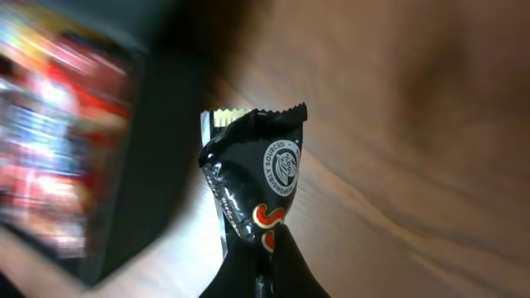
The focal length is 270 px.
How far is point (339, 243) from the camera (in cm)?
22.0
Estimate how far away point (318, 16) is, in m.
0.197
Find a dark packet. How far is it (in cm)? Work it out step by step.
Position in the image: (251, 153)
Edge pixels: (242, 238), (255, 109)
Apparent size = √((255 - 242)² + (238 - 109)²) = 130 px
Real size ≈ 4.0 cm
Depth = focal length · real size / apparent size = 270 · 4.0 / 130 = 8.3 cm
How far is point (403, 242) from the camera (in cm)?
20.3
